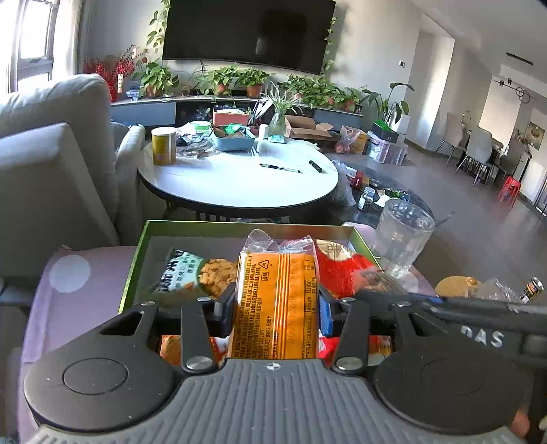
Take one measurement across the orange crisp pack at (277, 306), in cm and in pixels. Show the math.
Physical size ≈ 3.8 cm
Opposite edges: (236, 305), (316, 307)
Apparent size = √((316 - 236)² + (307 - 305)²) = 80 px
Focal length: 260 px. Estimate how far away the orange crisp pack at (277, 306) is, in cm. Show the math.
Distance = focal length · physical size / apparent size = 260 · 3.8 / 80 = 12.3 cm
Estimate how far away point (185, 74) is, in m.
1.917
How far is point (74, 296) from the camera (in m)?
0.242
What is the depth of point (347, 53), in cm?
227.8
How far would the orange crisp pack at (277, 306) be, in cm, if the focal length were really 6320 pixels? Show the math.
Distance = focal length · physical size / apparent size = 6320 · 3.8 / 80 = 300.2 cm
